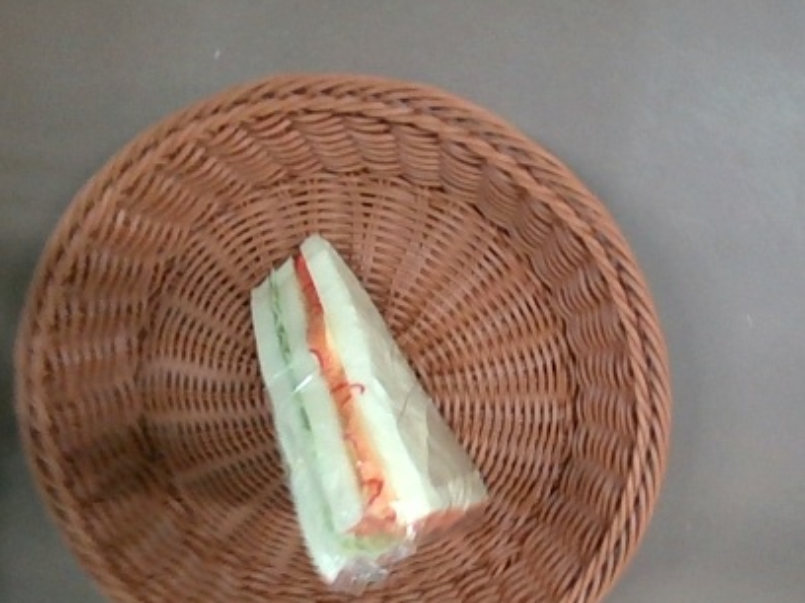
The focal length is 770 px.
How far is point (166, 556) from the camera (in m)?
0.370
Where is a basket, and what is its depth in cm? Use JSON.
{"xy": [150, 239], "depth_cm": 34.9}
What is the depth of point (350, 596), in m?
0.394
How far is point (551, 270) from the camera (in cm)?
35.9
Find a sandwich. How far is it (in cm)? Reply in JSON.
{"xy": [350, 420], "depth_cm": 30.1}
